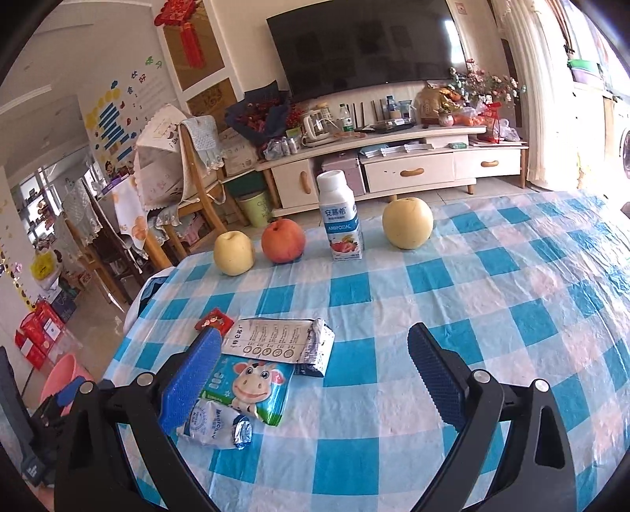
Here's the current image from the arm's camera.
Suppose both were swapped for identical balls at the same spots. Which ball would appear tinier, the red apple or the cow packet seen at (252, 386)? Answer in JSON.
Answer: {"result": "the red apple"}
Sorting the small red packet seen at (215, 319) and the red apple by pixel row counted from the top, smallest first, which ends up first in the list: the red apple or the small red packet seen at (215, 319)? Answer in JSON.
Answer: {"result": "the red apple"}
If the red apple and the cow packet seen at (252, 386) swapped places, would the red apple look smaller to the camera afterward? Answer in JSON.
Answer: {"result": "no"}
